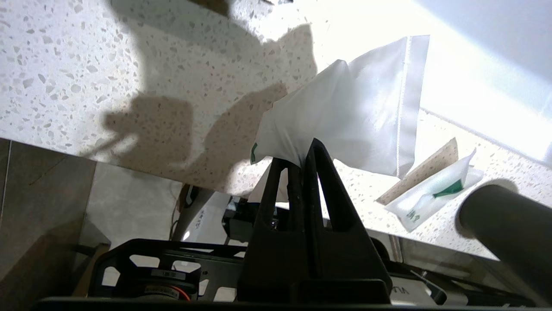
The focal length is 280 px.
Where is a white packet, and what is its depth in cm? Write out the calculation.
Location: (418, 203)
Edges: (398, 218), (469, 167)
Apparent span = sqrt((469 - 398)**2 + (218 - 167)**2) = 87 px
Physical span ~ 7.9 cm
Distance from the camera = focal length * physical span / apparent span = 280 * 7.9 / 87 = 25.4 cm
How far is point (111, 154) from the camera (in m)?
0.21
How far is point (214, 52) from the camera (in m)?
0.20
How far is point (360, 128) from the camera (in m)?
0.13
